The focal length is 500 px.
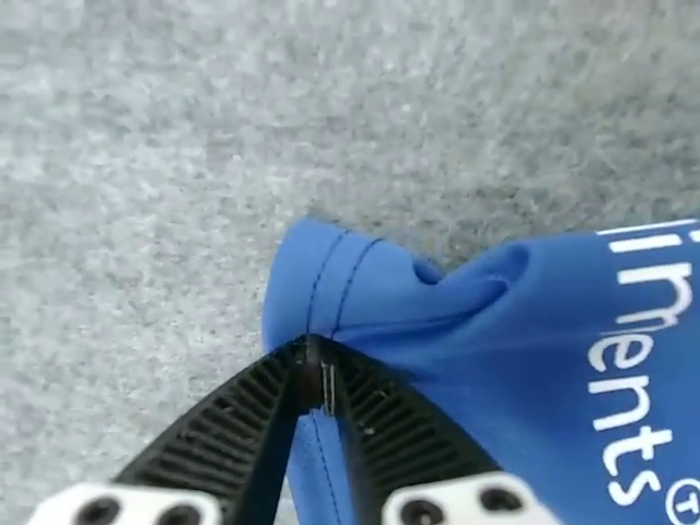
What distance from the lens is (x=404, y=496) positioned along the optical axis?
7.5 cm

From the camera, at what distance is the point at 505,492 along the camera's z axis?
76mm

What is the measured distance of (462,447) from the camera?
90 mm

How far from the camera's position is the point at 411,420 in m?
0.097

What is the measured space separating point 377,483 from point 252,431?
0.026 m

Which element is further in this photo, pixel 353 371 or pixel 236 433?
pixel 353 371

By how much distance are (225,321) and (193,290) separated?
0.015 m

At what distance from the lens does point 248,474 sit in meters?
0.084

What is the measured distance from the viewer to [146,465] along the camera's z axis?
0.283 feet

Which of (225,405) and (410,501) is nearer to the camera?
(410,501)

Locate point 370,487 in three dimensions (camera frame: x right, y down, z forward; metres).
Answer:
(0.005, 0.038, 0.083)

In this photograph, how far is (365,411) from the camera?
10.0 cm

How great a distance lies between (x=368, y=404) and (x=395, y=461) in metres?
0.017

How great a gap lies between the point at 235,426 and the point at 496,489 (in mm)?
47

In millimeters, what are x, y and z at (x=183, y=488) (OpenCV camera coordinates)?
(-25, 37, 81)

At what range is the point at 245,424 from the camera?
9.5 cm

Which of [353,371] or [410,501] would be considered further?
[353,371]
